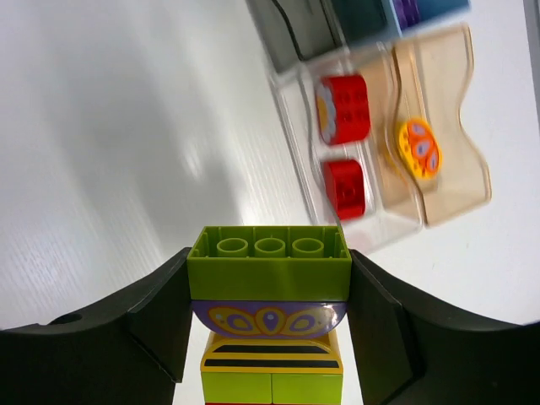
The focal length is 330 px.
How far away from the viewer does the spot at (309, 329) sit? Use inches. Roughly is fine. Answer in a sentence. It's about 5 inches away.
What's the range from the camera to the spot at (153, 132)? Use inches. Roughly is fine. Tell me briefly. Approximately 11 inches.
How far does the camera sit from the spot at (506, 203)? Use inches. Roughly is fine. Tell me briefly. Close to 16 inches.
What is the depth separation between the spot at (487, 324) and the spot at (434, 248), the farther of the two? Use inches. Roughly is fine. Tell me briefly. Looks like 13 inches.
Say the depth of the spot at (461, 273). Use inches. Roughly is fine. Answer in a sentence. The camera is 16 inches from the spot at (461, 273).
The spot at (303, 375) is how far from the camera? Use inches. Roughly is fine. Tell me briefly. Maybe 5 inches.
